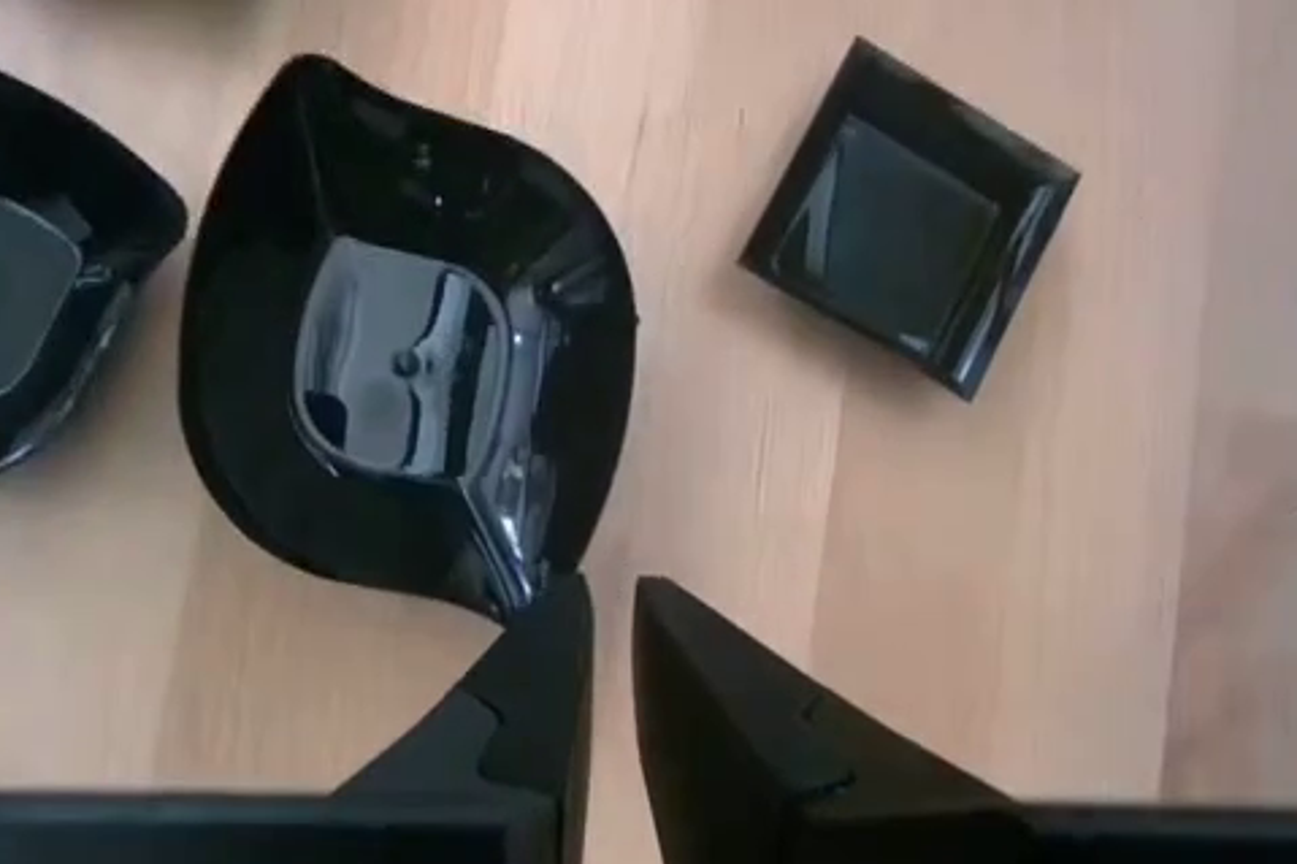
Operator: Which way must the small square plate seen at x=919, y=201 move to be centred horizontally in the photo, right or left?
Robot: Left
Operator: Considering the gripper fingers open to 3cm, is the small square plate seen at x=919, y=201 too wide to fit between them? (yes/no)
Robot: Yes
